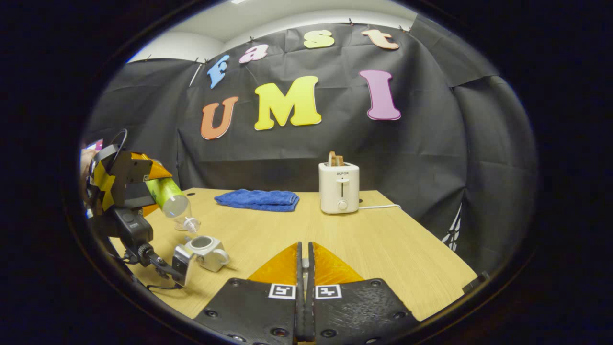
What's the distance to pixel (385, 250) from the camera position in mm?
251 mm
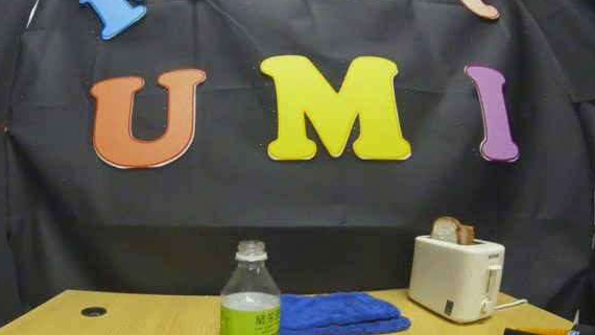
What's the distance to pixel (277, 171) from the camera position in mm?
736 mm
